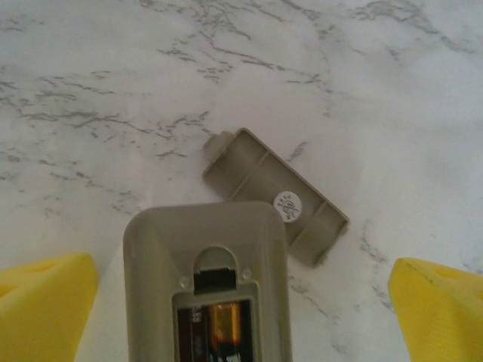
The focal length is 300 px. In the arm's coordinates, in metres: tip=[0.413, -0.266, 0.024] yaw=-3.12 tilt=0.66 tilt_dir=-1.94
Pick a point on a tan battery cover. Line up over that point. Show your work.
Tan battery cover: at (256, 181)
Spot straight below the gripper: (243, 271)
Error right in the picture ≈ 0.008 m
Error up in the picture ≈ 0.030 m
Picture right, in the arm's axes = (cos(yaw), sin(yaw)) = (cos(-3.12), sin(-3.12)) = (-1.000, -0.022)
Picture up, in the arm's axes = (-sin(yaw), cos(yaw)) = (0.022, -1.000)
Move = error right × picture right + error up × picture up = 0.008 × (-1.000, -0.022) + 0.030 × (0.022, -1.000) = (-0.007, -0.030) m
Goal = tip + move = (0.413, -0.266) + (-0.007, -0.030) = (0.406, -0.296) m
Distance to move = √((-0.007)² + (-0.030)²) = 0.031 m
Already lined up (within 0.02 m)? 0.031 ≥ 0.02, so no
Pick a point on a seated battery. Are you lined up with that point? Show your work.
Seated battery: at (224, 326)
Spot straight below the gripper: (243, 271)
Error right in the picture ≈ -0.008 m
Error up in the picture ≈ -0.013 m
Picture right, in the arm's axes = (cos(yaw), sin(yaw)) = (cos(-3.12), sin(-3.12)) = (-1.000, -0.022)
Picture up, in the arm's axes = (-sin(yaw), cos(yaw)) = (0.022, -1.000)
Move = error right × picture right + error up × picture up = -0.008 × (-1.000, -0.022) + (-0.013) × (0.022, -1.000) = (0.008, 0.013) m
Goal = tip + move = (0.413, -0.266) + (0.008, 0.013) = (0.421, -0.253) m
Distance to move = √(0.008² + 0.013²) = 0.015 m
Lined up (within 0.02 m)? 0.015 < 0.02, so yes
